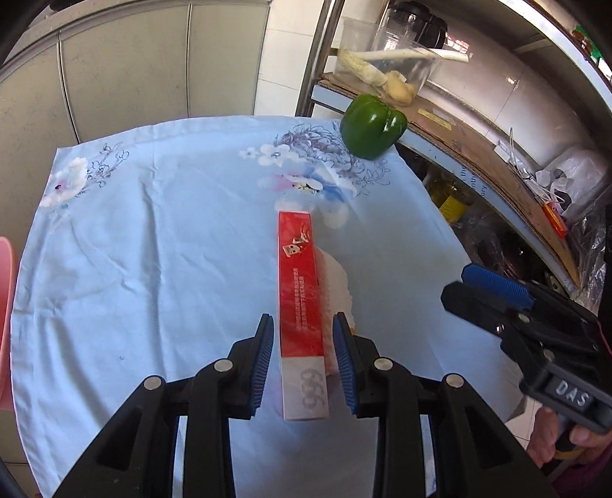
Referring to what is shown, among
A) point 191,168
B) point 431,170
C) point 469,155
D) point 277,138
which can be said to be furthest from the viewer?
point 431,170

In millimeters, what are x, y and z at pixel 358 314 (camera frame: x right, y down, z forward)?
(42, 51, 182)

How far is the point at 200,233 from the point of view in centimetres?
19.4

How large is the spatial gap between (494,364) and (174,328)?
0.299 m

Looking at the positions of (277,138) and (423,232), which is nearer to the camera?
(423,232)

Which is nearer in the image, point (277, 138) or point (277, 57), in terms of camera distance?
point (277, 138)

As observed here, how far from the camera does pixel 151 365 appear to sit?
0.124 meters

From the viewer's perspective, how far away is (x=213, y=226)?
0.201 m

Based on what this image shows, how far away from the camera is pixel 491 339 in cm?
18.8

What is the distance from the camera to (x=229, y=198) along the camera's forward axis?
223 mm

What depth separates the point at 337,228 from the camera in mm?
229

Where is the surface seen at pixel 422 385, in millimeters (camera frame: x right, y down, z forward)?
(42, 48, 68)

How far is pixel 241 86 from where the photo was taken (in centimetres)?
82.3

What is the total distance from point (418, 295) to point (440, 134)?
0.365m

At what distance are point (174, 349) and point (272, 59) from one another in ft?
3.527

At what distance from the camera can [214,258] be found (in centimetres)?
18.4

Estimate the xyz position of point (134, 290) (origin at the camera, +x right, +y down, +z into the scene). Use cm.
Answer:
(-13.4, 3.0, 15.0)

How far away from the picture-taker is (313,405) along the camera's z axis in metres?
0.102

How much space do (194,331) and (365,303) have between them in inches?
5.25

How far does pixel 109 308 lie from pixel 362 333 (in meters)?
0.201

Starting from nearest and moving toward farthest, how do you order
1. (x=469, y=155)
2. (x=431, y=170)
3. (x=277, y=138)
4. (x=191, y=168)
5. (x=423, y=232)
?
(x=191, y=168), (x=423, y=232), (x=277, y=138), (x=469, y=155), (x=431, y=170)

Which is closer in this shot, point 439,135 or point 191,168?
point 191,168

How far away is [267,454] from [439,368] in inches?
5.98
